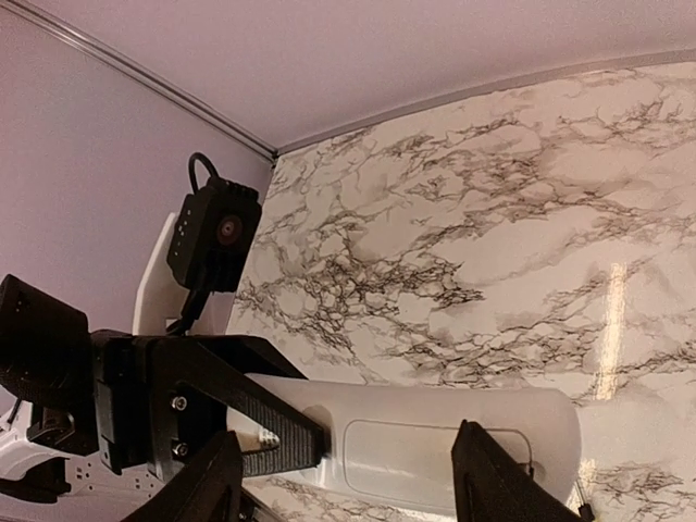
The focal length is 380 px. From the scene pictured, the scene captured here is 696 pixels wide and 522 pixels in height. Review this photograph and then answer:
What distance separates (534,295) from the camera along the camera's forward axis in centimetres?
37.7

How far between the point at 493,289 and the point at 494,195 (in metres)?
0.127

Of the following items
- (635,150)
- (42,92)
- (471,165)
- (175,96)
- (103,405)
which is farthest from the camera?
(175,96)

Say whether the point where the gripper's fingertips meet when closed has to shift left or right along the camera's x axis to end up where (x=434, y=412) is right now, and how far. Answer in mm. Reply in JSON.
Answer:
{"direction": "right", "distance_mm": 27}

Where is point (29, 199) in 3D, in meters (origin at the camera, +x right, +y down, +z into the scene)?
(-0.601, -0.114, 0.550)

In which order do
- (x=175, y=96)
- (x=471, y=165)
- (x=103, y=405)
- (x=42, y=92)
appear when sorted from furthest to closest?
(x=175, y=96) > (x=42, y=92) > (x=471, y=165) > (x=103, y=405)

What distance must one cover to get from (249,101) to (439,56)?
43.2 centimetres

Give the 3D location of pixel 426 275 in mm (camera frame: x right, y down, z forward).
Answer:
(115, 23, 486)

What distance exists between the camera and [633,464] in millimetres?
239

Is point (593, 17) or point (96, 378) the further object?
point (593, 17)

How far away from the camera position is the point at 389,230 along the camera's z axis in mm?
559

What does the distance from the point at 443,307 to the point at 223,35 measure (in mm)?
585

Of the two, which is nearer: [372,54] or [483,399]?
[483,399]

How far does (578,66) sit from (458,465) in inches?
21.84

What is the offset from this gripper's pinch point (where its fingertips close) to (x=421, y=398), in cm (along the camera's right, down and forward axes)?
(2.4, -0.7, 1.8)

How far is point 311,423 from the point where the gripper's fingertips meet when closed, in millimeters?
32

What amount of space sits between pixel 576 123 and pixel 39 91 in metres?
0.948

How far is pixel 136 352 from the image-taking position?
0.479 ft

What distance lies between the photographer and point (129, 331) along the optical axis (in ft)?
2.286

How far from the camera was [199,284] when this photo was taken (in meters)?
0.170

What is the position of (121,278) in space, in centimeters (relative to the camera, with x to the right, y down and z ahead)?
(-45.3, 4.3, 69.0)

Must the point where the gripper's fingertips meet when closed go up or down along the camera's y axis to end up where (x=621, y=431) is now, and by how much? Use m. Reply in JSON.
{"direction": "down", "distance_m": 0.114}

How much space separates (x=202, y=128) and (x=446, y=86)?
1.874ft

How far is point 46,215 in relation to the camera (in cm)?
57.7

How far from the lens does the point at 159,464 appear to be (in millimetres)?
137

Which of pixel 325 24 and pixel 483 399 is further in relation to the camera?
pixel 325 24

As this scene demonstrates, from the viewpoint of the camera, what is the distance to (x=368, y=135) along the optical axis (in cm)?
67.6
